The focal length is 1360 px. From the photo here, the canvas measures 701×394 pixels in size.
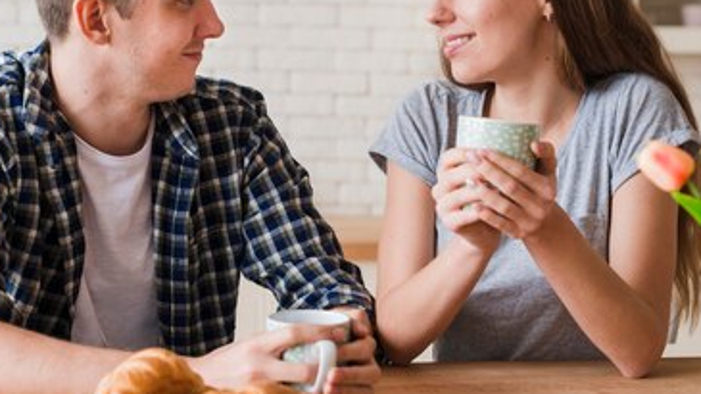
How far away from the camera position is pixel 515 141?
5.66 feet

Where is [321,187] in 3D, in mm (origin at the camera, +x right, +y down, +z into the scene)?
(-87, -29, 4097)

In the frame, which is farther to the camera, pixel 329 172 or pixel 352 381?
pixel 329 172

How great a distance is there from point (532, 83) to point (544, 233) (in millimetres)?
530

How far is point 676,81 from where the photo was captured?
2.34m

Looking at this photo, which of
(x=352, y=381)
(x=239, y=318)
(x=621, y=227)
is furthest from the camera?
(x=239, y=318)

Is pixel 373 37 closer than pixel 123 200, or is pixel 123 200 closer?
pixel 123 200

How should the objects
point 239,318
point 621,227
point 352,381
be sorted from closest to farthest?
1. point 352,381
2. point 621,227
3. point 239,318

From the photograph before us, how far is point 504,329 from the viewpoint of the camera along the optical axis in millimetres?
2271

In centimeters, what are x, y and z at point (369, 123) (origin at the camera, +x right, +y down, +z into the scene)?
(6, -22, 410)

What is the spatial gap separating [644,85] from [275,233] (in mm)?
668

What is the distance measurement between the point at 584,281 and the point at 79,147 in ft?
2.72

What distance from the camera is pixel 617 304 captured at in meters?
1.97

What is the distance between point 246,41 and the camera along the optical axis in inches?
158

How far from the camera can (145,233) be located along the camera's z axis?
2.24 metres

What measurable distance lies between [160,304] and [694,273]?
3.01 ft

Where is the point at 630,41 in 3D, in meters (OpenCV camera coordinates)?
(0.48, -0.27, 2.35)

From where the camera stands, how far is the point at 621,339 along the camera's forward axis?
76.7 inches

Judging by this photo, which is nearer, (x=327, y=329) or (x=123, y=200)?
(x=327, y=329)

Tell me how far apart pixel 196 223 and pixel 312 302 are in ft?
0.81

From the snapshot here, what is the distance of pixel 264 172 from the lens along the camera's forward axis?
2320 millimetres

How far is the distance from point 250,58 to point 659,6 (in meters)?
1.21

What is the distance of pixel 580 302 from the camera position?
1960 millimetres
